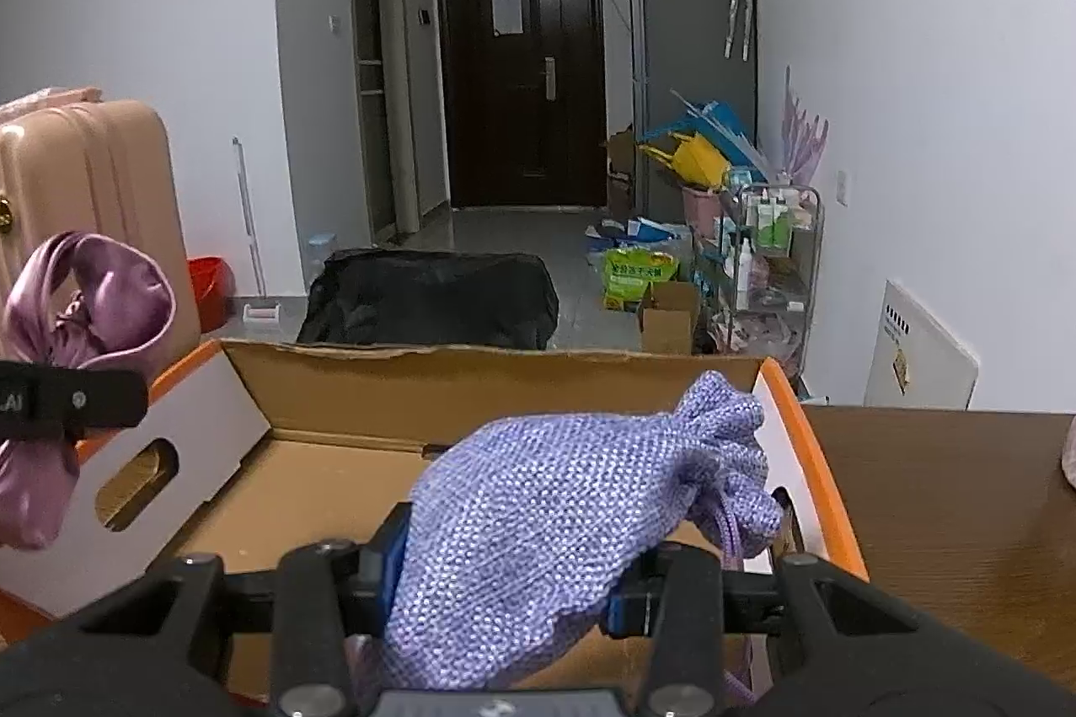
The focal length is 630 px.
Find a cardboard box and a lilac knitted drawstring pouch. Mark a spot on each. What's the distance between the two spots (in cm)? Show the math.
Cardboard box: at (668, 312), depth: about 193.3 cm
Lilac knitted drawstring pouch: at (528, 521), depth: about 10.5 cm
Gap in the image plane: about 56.8 cm
Depth gap = 193.3 - 10.5 = 182.8 cm
Distance = sqrt(gap in the image plane^2 + depth gap^2) = sqrt(56.8^2 + 182.8^2) = 191.4 cm
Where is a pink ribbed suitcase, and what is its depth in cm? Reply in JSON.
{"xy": [111, 156], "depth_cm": 34.9}
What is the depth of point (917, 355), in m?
0.99
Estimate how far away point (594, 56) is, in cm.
408.9
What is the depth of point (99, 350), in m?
0.18
